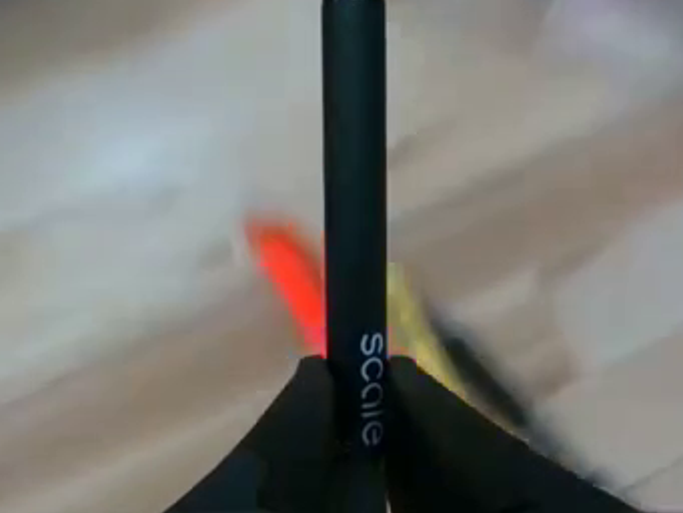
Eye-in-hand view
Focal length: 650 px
Is the spot at x=81, y=5 further away from the camera than the spot at x=325, y=367? (Y/N)

Y.

Is the spot at x=517, y=321 further away from the camera than the slim black pen at x=349, y=173? (Y/N)

Y.

Say the depth of the spot at x=19, y=373.

0.214 meters.

